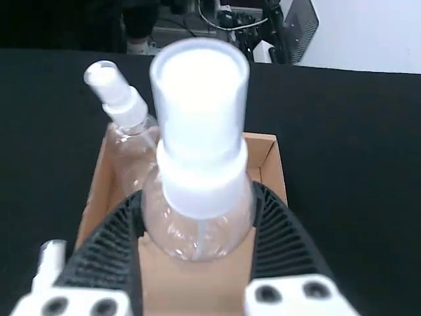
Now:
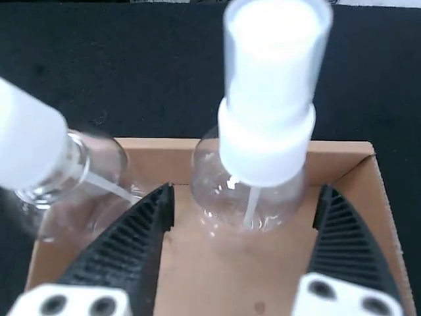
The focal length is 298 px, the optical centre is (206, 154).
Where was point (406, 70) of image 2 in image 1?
[309, 102]
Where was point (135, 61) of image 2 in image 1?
[141, 87]
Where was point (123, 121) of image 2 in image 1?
hidden
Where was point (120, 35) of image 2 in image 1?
[131, 71]
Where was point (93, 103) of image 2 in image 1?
hidden
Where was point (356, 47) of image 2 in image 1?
[280, 87]
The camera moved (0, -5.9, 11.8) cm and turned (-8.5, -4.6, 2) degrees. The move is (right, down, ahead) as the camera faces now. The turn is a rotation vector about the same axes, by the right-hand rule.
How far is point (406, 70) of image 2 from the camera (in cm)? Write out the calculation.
Same point in image 1: (309, 102)
Lens distortion: small
With the camera's turn undone = (309, 102) rotated by (8.5, 4.6, -2) degrees = (339, 48)
Parallax in x = 339 − 406 = -67 px
Pixels from centre = 339 − 206 = 133 px
Depth = (focal length × move right − pixels from centre × move ahead) / parallax = (298 × 0 − 133 × 11.8) / (-67) = (0 − 1569.4) / (-67) = -1569.4 / (-67) = 23.4 cm
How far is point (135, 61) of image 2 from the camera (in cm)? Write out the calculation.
Same point in image 1: (141, 87)
Lens distortion: small
With the camera's turn undone = (141, 87) rotated by (8.5, 4.6, -2) degrees = (160, 42)
Parallax in x = 160 − 135 = 25 px
Pixels from centre = 160 − 206 = -46 px
Depth = (focal length × move right − pixels from centre × move ahead) / parallax = (298 × 0 − (-46) × 11.8) / 25 = (0 − (-542.8)) / 25 = 542.8 / 25 = 21.7 cm
